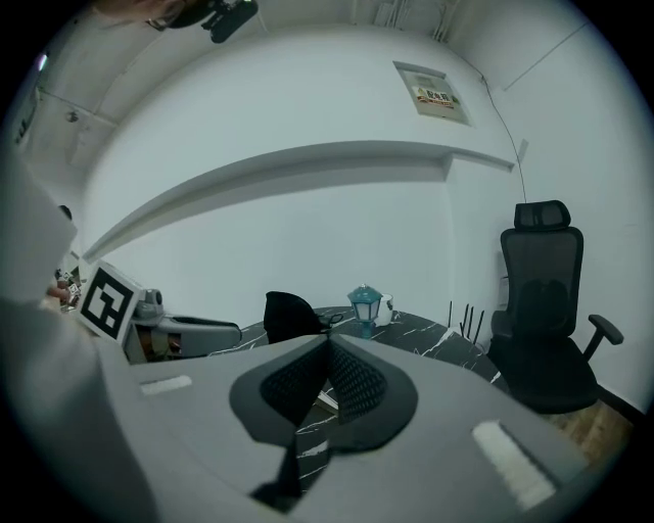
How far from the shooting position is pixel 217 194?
29.78 inches

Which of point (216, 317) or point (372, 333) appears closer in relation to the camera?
point (372, 333)

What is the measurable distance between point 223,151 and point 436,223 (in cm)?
119.7

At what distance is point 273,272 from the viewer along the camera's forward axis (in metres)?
0.793

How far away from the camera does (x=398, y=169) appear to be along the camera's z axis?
2.431 feet

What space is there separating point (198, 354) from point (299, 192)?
778 mm

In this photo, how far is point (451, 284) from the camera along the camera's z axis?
2.615 feet

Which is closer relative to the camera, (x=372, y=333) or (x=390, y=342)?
(x=390, y=342)

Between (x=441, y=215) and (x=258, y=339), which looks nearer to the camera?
(x=258, y=339)

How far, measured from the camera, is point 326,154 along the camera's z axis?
68.3cm

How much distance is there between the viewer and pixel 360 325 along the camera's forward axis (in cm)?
49.3

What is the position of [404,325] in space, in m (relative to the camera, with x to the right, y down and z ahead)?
(0.243, 0.215, 0.447)

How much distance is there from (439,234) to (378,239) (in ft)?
1.251

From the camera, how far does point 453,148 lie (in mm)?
582

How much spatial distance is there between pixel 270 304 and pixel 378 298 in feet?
1.244

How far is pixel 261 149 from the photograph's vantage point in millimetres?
585

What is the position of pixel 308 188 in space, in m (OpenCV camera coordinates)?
(-0.108, -0.366, 0.756)
